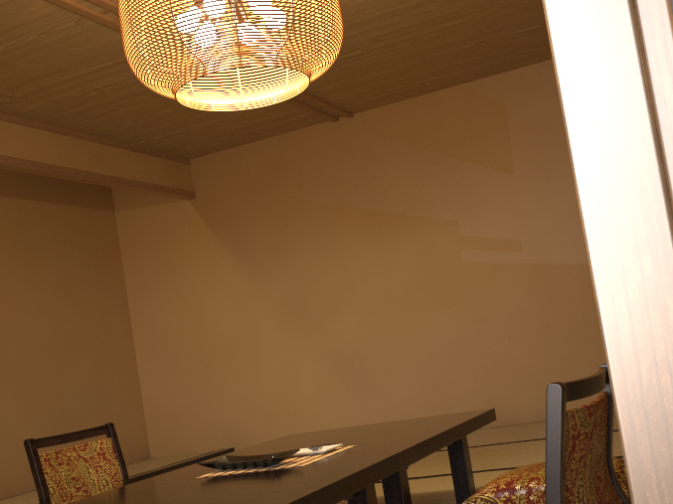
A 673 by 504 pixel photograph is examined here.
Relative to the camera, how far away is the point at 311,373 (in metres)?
6.89

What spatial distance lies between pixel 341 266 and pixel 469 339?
3.81 feet

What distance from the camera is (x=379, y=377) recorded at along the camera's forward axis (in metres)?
6.65

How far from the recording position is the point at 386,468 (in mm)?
2513

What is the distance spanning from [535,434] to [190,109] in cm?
315

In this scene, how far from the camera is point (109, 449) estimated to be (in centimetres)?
393

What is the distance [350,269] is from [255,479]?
430cm

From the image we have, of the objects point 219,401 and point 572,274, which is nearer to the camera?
point 572,274

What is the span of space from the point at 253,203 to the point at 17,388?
227 cm

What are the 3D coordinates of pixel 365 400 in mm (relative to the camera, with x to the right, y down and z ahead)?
(220, 1133, 6690)

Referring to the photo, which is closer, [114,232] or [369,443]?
[369,443]

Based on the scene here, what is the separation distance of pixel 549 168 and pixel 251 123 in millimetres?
2218

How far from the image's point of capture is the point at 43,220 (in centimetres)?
695

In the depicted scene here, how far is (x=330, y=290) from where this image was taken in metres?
6.86

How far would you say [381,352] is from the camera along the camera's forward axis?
262 inches

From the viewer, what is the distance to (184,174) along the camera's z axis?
24.1 feet

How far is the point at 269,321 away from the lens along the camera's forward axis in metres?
7.07

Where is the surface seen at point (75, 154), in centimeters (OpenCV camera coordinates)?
(-178, -66, 616)

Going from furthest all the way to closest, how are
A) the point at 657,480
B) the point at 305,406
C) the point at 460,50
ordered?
the point at 305,406, the point at 460,50, the point at 657,480

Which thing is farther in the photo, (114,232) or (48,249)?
(114,232)

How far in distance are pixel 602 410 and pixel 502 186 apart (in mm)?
4447

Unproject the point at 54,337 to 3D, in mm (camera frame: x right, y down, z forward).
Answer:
(-2145, 654, 6784)

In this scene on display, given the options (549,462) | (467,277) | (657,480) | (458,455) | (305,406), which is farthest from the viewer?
(305,406)
